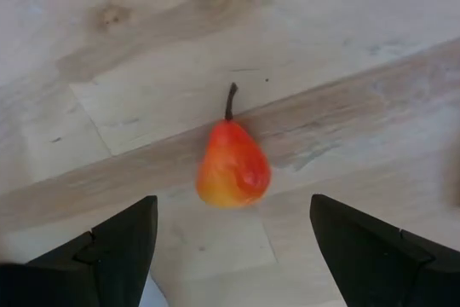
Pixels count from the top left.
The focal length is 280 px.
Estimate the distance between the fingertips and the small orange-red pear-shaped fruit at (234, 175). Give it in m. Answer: 0.012
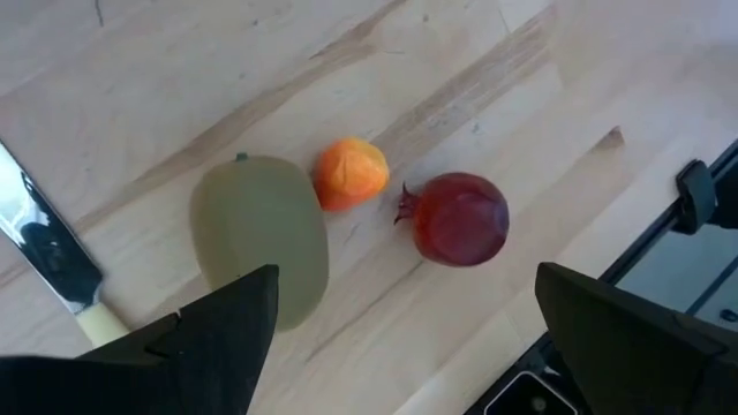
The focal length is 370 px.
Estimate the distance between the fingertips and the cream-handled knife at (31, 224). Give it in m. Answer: 0.139
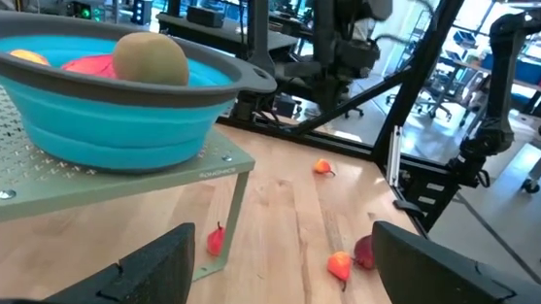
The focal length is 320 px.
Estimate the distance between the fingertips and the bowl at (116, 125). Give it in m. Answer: 0.135
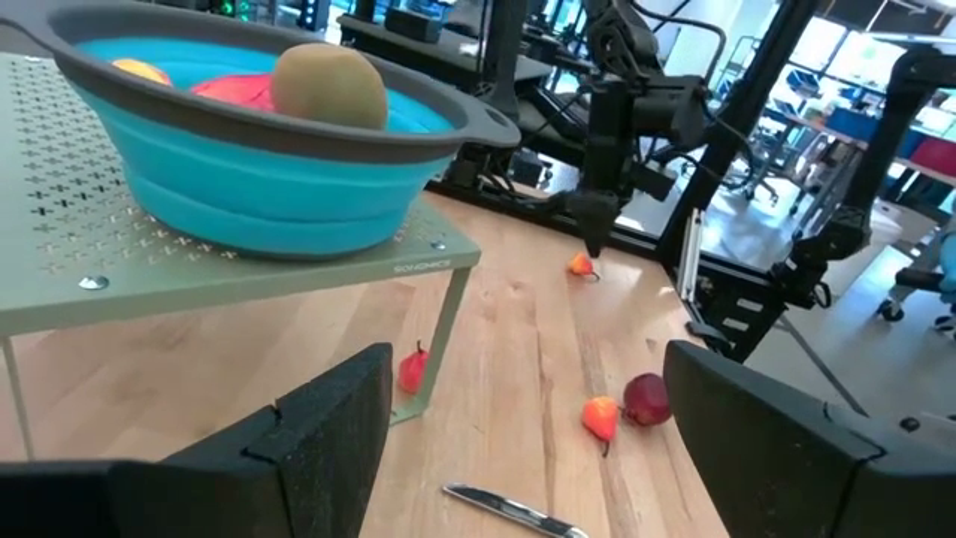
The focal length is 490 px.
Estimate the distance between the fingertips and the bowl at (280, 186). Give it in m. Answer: 0.133
